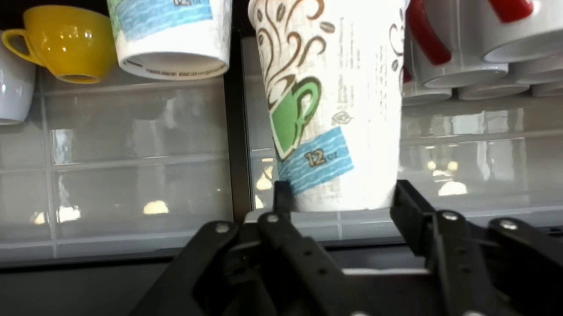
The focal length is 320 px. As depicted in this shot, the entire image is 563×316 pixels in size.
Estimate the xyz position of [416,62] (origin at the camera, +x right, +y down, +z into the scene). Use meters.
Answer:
(0.134, -0.098, 0.323)

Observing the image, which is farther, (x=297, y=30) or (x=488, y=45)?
(x=488, y=45)

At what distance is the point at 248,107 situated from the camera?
0.438 m

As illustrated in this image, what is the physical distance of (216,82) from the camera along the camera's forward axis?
0.439 meters

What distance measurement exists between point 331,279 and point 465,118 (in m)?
0.439

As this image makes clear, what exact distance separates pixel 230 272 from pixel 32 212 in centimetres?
47.4

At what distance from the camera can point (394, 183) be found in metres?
0.159

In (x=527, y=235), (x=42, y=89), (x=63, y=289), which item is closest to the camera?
(x=527, y=235)

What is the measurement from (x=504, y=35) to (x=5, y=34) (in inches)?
18.05

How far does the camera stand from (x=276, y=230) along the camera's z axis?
11.6 cm

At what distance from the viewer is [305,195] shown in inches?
6.09

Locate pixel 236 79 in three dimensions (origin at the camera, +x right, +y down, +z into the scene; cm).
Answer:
(-6.1, -10.7, 42.5)

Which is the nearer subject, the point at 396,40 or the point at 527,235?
the point at 527,235

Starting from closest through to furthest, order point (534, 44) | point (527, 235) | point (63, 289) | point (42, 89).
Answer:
point (527, 235)
point (534, 44)
point (63, 289)
point (42, 89)

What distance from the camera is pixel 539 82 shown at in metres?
0.331

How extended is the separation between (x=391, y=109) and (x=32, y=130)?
0.492 metres

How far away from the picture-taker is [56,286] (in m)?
0.386

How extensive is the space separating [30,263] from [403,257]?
469 mm

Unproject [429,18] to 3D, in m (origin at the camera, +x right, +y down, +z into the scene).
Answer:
(0.123, -0.120, 0.272)

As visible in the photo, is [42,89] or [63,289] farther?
[42,89]

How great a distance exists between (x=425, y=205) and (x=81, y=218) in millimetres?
471

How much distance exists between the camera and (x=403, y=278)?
9.3cm

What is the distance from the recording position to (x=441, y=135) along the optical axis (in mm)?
442
